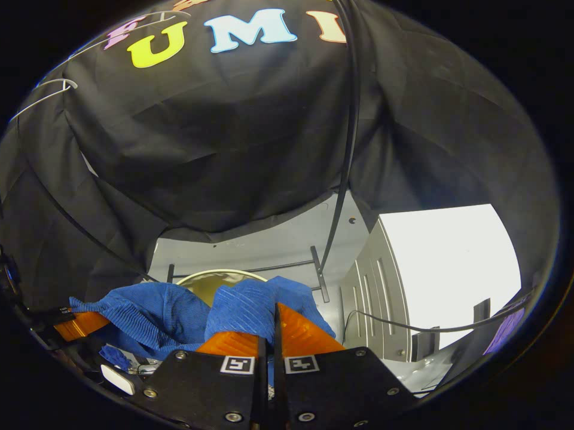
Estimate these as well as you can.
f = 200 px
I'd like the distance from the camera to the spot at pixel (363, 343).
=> ~16 inches
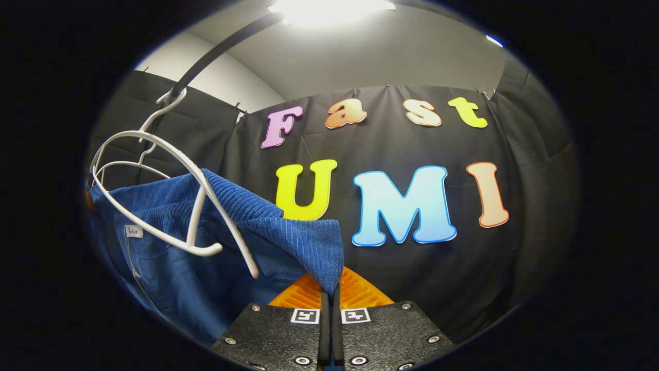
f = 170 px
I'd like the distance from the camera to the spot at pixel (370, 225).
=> ~21 inches
